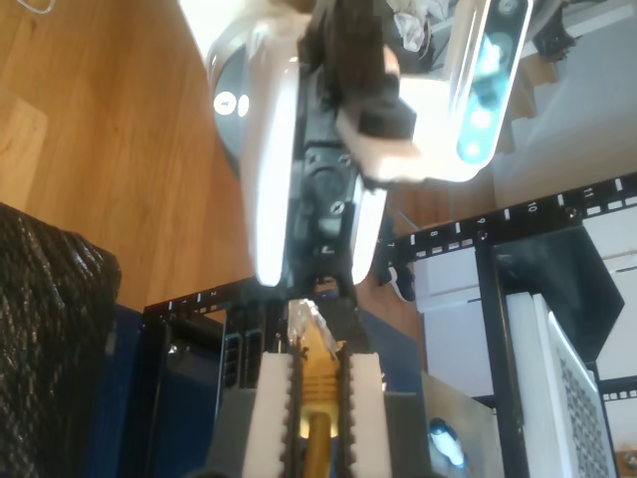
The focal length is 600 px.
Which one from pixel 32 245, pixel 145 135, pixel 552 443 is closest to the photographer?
pixel 552 443

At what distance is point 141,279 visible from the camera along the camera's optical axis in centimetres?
194.2

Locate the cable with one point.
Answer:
(318, 438)

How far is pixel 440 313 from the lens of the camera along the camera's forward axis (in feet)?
13.126

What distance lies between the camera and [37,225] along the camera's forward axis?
0.576 m

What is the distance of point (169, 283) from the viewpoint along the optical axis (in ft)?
6.728

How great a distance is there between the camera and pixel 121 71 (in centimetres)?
208.2

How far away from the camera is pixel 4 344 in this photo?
0.526 metres

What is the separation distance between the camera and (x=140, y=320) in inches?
29.00

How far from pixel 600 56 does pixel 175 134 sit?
2870mm

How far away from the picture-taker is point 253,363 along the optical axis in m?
0.597

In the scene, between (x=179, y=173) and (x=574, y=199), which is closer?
(x=574, y=199)

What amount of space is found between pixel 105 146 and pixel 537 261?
1684mm

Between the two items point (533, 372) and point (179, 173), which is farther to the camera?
point (179, 173)

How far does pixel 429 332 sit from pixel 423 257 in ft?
11.575

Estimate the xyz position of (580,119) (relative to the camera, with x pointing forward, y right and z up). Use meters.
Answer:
(3.719, 1.550, 0.716)

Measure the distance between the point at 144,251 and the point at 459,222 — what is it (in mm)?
1599

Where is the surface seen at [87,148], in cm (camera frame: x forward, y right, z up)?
(186.6, -73.0, 26.8)
